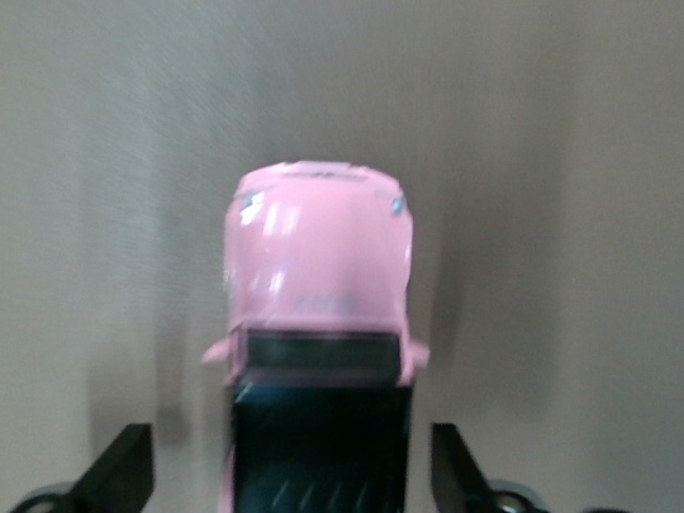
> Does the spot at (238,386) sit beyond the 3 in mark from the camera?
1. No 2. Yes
2.
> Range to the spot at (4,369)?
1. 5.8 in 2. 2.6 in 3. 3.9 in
1.
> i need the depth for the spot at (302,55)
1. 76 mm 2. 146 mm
2.
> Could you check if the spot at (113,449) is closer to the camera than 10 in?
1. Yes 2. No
1.
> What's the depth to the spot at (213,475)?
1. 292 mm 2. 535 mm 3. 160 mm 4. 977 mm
3.
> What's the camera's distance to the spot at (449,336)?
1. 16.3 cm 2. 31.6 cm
1.
